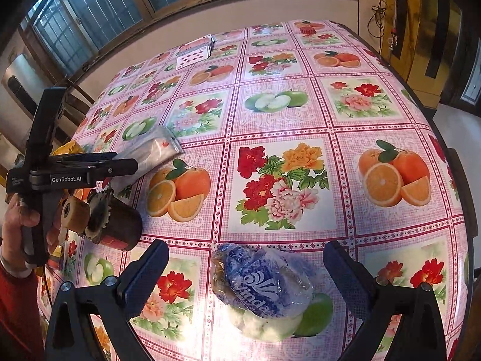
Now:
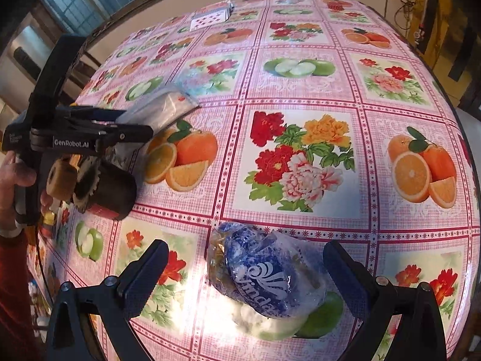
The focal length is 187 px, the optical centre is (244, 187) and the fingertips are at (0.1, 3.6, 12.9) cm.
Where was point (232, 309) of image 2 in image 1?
[235, 316]
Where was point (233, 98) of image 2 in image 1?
[220, 136]
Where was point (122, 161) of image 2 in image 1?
[126, 197]
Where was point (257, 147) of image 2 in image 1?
[244, 179]
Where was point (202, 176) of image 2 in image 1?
[199, 207]
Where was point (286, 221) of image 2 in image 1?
[273, 238]
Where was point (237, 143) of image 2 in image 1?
[227, 176]
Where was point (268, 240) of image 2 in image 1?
[258, 254]
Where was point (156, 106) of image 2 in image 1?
[145, 150]
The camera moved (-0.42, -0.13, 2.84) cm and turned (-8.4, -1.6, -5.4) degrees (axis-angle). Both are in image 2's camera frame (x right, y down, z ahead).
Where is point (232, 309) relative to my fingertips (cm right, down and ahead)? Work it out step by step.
Same point in image 1: (235, 316)
Lens distortion: too large to triangulate
Estimated depth ≈ 11.9 cm
Right of the camera ≈ -1.0 cm
Down from the camera ≈ 9.2 cm
From the fingertips = (right, down, depth) − fingertips = (-1.0, 9.2, 11.9) − (0.1, 3.6, 12.9) = (-1.1, 5.6, -1.0) cm
If I closed now, would that point be between the fingertips? no
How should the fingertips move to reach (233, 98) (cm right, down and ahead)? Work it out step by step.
Same point in image 1: (220, 136)
Lens distortion: small
Corrected for the turn = (220, 136) rotated by (8.4, 1.6, 5.4) degrees = (231, 103)
Disparity in y = 103 − 98 = 5 px, too small to triangulate
Estimated depth ≈ 18.6 cm
Right of the camera ≈ -1.2 cm
Down from the camera ≈ -9.6 cm
From the fingertips = (right, down, depth) − fingertips = (-1.2, -9.6, 18.6) − (0.1, 3.6, 12.9) = (-1.3, -13.2, 5.7) cm
If I closed now, would that point be between the fingertips? no
